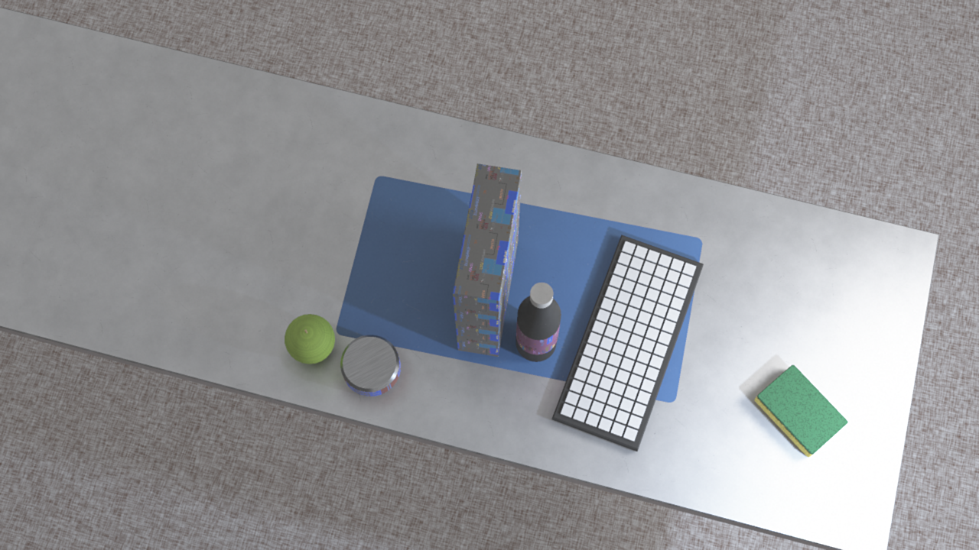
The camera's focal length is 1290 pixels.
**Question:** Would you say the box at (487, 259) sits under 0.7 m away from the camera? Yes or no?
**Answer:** no

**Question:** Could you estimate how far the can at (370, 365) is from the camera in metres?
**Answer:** 1.85

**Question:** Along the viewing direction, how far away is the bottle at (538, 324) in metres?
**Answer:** 1.74

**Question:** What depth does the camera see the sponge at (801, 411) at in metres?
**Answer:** 1.84

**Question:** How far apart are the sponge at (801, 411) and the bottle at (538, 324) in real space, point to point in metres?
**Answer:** 0.41

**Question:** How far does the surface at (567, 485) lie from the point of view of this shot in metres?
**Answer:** 2.72

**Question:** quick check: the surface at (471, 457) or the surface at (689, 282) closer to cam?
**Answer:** surface at (689, 282)

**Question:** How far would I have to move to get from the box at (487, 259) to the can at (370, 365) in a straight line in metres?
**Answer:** 0.30

